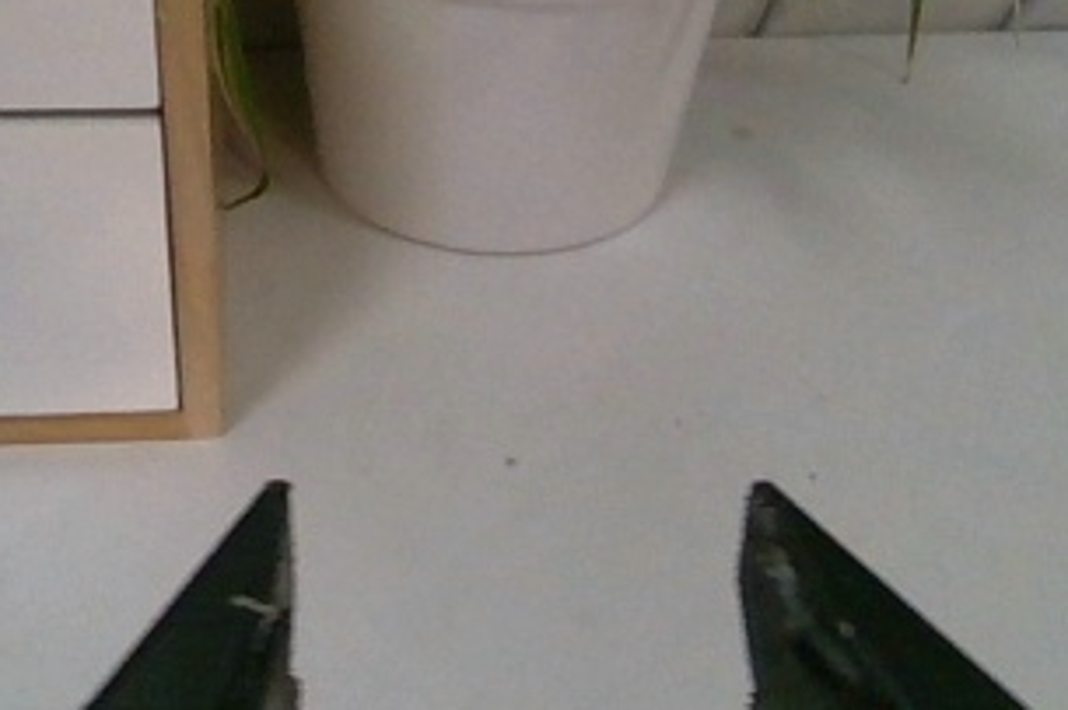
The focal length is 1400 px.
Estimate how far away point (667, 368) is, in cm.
46.0
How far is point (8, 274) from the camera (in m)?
0.38
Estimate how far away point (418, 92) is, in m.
0.47
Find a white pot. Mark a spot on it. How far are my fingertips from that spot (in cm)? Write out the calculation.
Where the fingertips would meet: pixel (485, 515), depth ≈ 10.0 cm
White pot: pixel (502, 82), depth ≈ 46.0 cm
Forward = object depth − fingertip depth = 46.0 − 10.0 = 36.0 cm
Right of the fingertips ≈ 3.4 cm
Down from the fingertips ≈ -6.2 cm
Straight-line distance = √(forward² + right² + down²) = √(36.0² + 3.4² + (-6.2)²) = 36.7 cm
